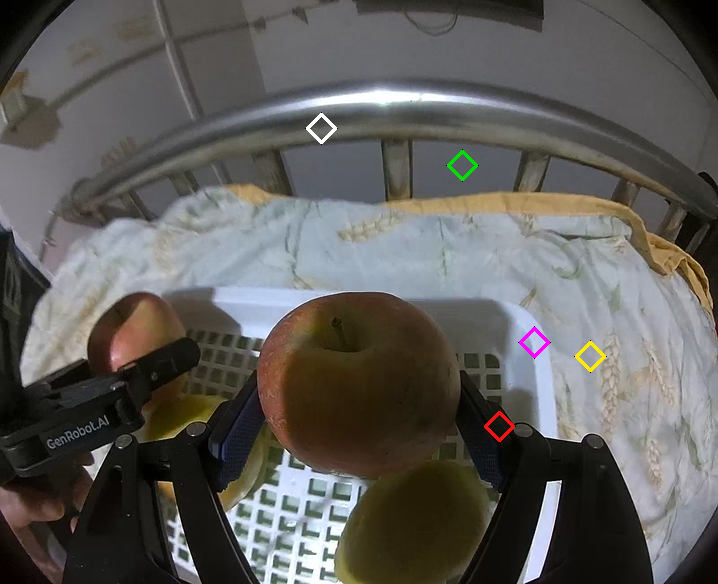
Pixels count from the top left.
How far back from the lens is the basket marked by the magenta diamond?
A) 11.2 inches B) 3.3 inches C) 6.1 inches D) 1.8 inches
C
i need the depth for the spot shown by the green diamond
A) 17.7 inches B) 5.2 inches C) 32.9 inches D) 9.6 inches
D
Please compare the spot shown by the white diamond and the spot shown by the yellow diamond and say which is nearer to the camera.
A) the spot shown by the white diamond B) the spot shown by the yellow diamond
B
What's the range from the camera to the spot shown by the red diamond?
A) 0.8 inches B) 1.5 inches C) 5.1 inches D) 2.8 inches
D
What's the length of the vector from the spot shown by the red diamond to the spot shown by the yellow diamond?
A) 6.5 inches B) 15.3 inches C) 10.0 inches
A
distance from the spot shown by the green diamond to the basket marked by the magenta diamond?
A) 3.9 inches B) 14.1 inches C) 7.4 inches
C
